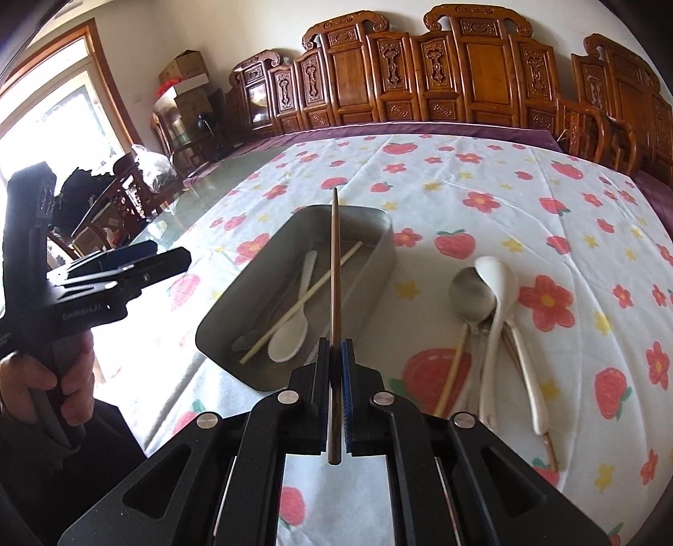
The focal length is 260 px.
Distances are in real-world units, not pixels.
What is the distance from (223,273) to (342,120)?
126.5 cm

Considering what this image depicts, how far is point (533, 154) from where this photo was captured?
387 mm

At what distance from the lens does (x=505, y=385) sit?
0.159 metres

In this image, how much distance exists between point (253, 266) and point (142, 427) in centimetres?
24.1

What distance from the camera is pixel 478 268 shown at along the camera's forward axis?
0.677 feet

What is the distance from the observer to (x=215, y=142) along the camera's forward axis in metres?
1.519

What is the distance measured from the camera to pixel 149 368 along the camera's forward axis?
0.871 feet

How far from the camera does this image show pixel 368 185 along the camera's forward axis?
418 millimetres

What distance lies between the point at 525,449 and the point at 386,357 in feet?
0.468

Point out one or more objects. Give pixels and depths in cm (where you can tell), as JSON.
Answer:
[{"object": "pale spoon", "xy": [290, 332], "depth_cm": 22.8}, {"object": "metal spoon", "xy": [246, 340], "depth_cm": 25.0}, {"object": "white ceramic spoon", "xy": [501, 282], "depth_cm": 18.8}, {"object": "pale chopstick", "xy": [313, 289], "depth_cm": 26.7}, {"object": "dark brown chopstick", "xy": [335, 273]}, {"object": "steel tray", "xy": [381, 261], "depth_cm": 23.3}]

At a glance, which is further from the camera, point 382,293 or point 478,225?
point 478,225

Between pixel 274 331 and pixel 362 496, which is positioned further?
pixel 274 331

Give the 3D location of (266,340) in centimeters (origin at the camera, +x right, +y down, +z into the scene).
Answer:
(-6.4, 5.4, 23.4)

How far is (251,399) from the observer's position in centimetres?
21.1

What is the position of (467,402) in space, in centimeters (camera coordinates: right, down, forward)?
(9.8, 8.9, 16.0)

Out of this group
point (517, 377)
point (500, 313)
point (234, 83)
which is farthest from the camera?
point (234, 83)

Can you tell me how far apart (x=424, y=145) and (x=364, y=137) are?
197 millimetres

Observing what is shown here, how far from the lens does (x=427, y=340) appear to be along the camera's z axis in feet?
0.683
